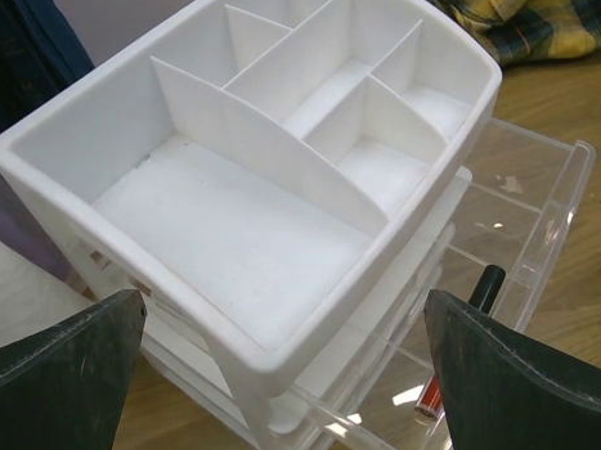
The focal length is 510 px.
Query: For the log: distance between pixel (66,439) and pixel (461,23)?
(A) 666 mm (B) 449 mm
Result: A
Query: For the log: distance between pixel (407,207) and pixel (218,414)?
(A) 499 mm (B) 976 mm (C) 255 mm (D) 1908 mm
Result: C
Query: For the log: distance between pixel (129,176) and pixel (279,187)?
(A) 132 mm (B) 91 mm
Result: B
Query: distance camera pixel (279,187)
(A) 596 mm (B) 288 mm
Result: B
